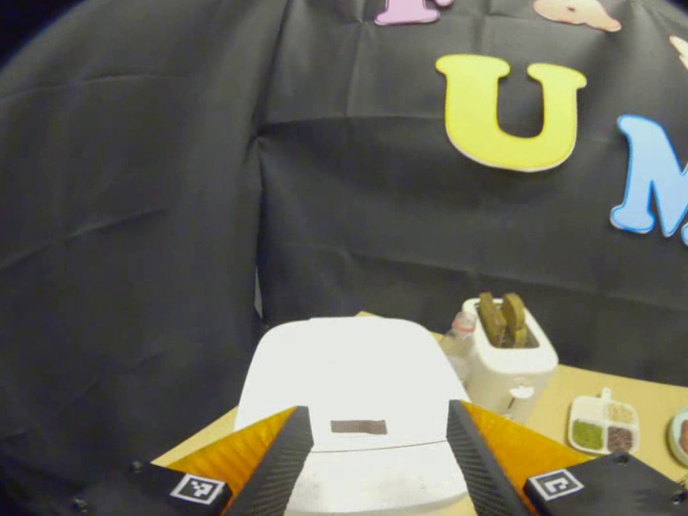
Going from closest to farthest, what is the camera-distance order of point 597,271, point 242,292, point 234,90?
point 597,271, point 234,90, point 242,292

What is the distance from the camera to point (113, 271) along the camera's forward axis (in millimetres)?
582

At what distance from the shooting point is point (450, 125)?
62.3 centimetres

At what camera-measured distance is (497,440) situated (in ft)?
0.299

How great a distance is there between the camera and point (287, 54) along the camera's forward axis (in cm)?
76.1

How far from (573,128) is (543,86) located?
132 millimetres

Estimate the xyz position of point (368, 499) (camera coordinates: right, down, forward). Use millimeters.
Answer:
(13, 227, 180)

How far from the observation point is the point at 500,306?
20.73 inches

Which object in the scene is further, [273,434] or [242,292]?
[242,292]

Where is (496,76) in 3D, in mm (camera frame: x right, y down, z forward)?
(332, -489, 530)

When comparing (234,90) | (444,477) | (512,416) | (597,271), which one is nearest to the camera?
(444,477)

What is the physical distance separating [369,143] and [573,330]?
0.759m

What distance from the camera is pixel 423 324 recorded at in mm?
812

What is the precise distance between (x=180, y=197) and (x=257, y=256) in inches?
15.45

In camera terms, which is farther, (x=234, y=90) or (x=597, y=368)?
(x=234, y=90)

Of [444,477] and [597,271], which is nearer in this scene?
[444,477]

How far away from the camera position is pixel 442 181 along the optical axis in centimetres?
67.5

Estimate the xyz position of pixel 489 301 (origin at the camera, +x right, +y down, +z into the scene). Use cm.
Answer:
(26.2, 8.8, 50.6)

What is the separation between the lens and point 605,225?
0.501 m

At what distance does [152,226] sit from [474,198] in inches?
30.77

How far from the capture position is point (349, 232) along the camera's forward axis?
0.837m

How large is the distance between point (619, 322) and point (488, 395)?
49.5 cm

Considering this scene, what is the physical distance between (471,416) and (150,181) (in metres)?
0.803
